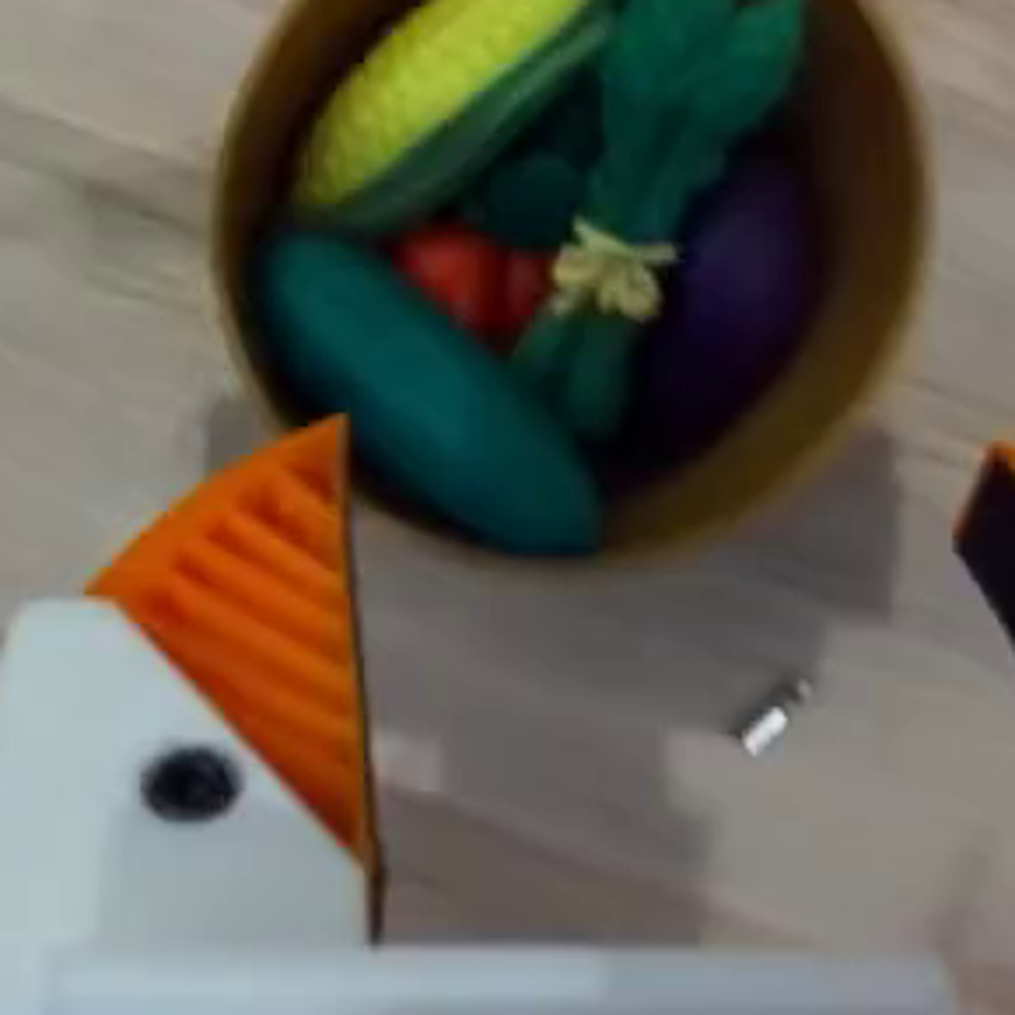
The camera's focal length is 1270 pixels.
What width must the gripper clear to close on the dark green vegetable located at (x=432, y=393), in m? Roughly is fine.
roughly 0.04m

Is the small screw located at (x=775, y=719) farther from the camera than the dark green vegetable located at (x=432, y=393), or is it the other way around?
The small screw is farther.

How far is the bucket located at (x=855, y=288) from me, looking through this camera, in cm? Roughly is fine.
The bucket located at (x=855, y=288) sits about 27cm away.

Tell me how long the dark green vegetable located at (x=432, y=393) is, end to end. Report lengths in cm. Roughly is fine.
About 10cm.

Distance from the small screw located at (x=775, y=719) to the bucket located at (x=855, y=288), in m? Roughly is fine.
It's about 0.13m.

